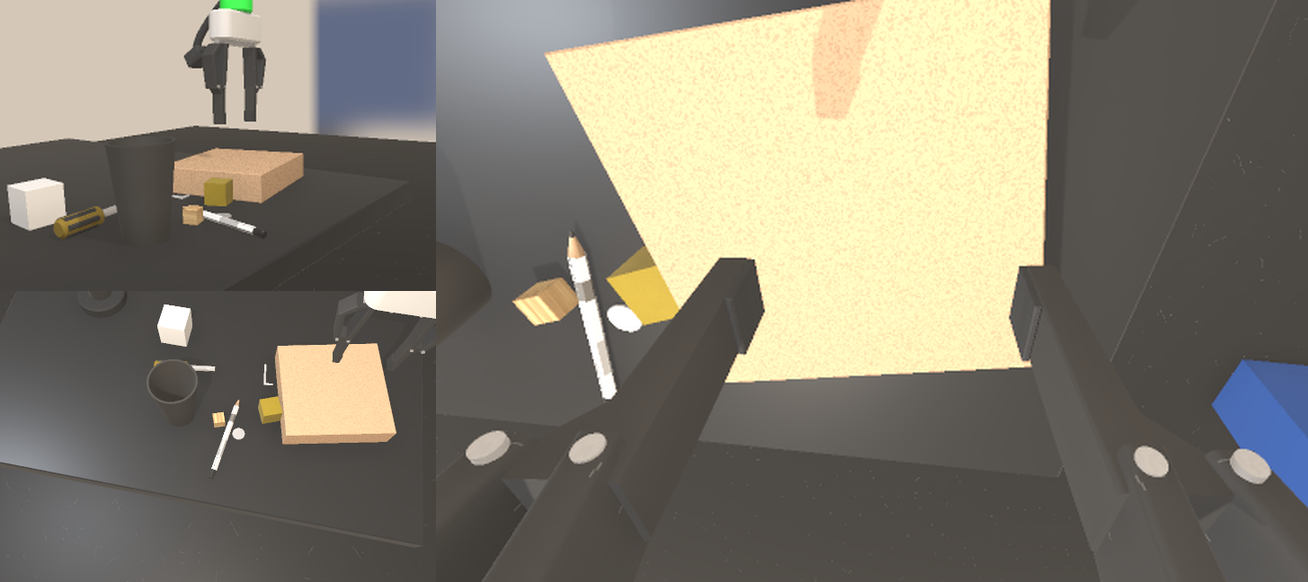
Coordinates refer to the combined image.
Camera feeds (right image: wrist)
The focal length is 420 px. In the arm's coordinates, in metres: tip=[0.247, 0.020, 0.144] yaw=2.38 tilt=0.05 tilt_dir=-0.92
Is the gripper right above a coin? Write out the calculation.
Coin: pixel (624, 318)
Spot straight below the gripper: (900, 204)
Error right in the image ≈ -0.167 m
Error up in the image ≈ -0.102 m
Image right, in the arm's axes = (cos(yaw), sin(yaw)) = (cos(2.38), sin(2.38)) = (-0.724, 0.690)
Image up, in the arm's axes = (-sin(yaw), cos(yaw)) = (-0.690, -0.724)
Move = error right · image right + error up · image up = -0.167 · (-0.724, 0.690) + (-0.102) · (-0.690, -0.724) = (0.191, -0.041) m
New position = tip + move = (0.247, 0.020) + (0.191, -0.041) = (0.438, -0.021) m
Distance to move = √(0.191² + (-0.041)²) = 0.195 m
Lined up (within 0.02 m)? 0.195 ≥ 0.02, so no
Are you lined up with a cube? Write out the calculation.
Cube: pixel (548, 302)
Spot straight below the gripper: (900, 204)
Error right in the image ≈ -0.194 m
Error up in the image ≈ -0.081 m
Image right, in the arm's axes = (cos(yaw), sin(yaw)) = (cos(2.38), sin(2.38)) = (-0.724, 0.690)
Image up, in the arm's axes = (-sin(yaw), cos(yaw)) = (-0.690, -0.724)
Move = error right · image right + error up · image up = -0.194 · (-0.724, 0.690) + (-0.081) · (-0.690, -0.724) = (0.196, -0.075) m
New position = tip + move = (0.247, 0.020) + (0.196, -0.075) = (0.443, -0.055) m
Distance to move = √(0.196² + (-0.075)²) = 0.210 m
Lined up (within 0.02 m)? 0.210 ≥ 0.02, so no
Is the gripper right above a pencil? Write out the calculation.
Pencil: pixel (591, 316)
Spot straight below the gripper: (900, 204)
Error right in the image ≈ -0.181 m
Error up in the image ≈ -0.097 m
Image right, in the arm's axes = (cos(yaw), sin(yaw)) = (cos(2.38), sin(2.38)) = (-0.724, 0.690)
Image up, in the arm's axes = (-sin(yaw), cos(yaw)) = (-0.690, -0.724)
Move = error right · image right + error up · image up = -0.181 · (-0.724, 0.690) + (-0.097) · (-0.690, -0.724) = (0.198, -0.055) m
New position = tip + move = (0.247, 0.020) + (0.198, -0.055) = (0.445, -0.035) m
Distance to move = √(0.198² + (-0.055)²) = 0.205 m
Lined up (within 0.02 m)? 0.205 ≥ 0.02, so no
